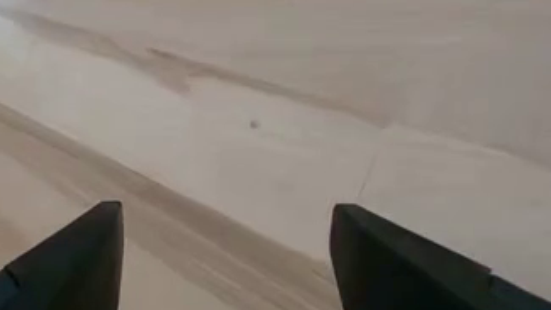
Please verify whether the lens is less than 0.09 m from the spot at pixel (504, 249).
No

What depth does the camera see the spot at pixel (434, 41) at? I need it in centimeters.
Approx. 16.9 cm

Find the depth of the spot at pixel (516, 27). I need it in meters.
Approx. 0.160 m

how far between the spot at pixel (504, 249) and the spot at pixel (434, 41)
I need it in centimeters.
Approx. 6.1 cm

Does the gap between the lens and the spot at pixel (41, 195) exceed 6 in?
Yes

